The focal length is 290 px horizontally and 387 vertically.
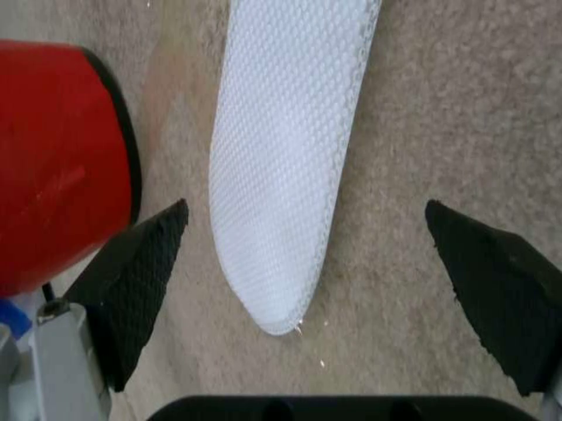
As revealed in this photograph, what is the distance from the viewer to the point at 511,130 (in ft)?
0.35

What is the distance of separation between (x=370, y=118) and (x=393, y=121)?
0.01 m

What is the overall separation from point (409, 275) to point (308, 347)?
9.2cm

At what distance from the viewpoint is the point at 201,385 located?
0.35 meters

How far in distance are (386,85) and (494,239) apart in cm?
7.1

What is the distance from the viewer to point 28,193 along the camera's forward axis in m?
0.24

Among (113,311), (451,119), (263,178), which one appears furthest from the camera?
(263,178)

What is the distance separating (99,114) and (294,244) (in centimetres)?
24.3

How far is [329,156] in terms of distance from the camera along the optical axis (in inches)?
5.87

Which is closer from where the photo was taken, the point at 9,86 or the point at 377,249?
the point at 377,249

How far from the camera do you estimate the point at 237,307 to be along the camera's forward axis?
0.26 metres

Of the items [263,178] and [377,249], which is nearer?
[377,249]

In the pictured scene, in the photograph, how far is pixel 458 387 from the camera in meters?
0.14

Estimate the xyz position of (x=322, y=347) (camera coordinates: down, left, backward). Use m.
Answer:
(0.071, -0.028, -0.195)

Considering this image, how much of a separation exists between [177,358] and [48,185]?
22.7cm

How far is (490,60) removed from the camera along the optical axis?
4.15 inches

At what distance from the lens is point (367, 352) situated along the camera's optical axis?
172mm

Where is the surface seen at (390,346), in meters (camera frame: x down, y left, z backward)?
(0.058, -0.061, -0.160)

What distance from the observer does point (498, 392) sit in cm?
12.8

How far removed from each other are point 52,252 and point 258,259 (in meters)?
0.21

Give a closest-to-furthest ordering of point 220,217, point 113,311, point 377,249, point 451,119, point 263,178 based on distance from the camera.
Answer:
point 113,311 → point 451,119 → point 377,249 → point 263,178 → point 220,217

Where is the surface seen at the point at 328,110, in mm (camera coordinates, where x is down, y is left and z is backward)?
(-38, -23, -144)

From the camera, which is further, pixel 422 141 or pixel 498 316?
pixel 422 141
